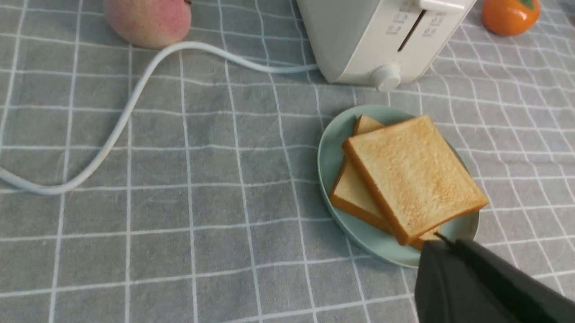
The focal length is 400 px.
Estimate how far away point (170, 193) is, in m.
0.344
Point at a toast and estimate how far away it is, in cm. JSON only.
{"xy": [411, 172], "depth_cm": 39.1}
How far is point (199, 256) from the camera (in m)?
0.327
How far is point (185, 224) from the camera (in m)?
0.335
